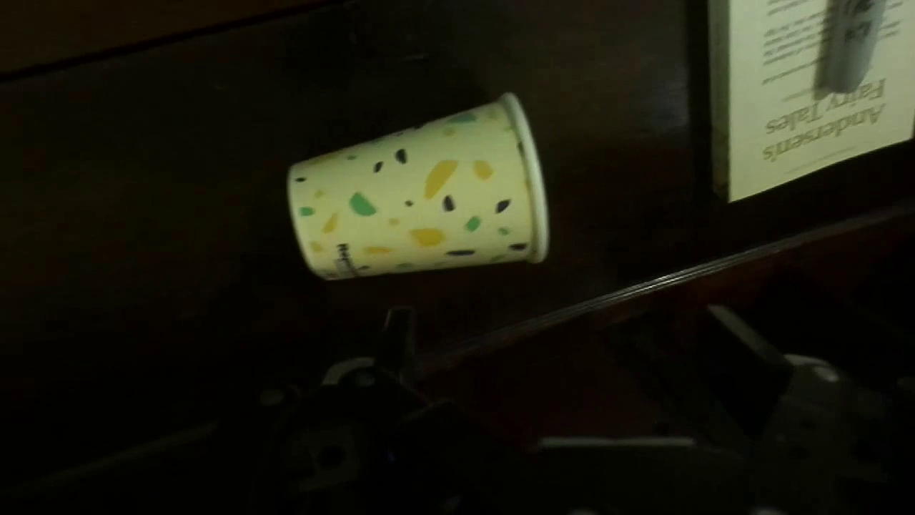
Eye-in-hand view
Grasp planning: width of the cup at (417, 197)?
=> 0.064 meters
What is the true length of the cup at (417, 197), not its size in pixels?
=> 0.110 meters
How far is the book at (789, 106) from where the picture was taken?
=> 0.313 meters
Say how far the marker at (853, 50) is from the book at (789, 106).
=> 0.040 meters
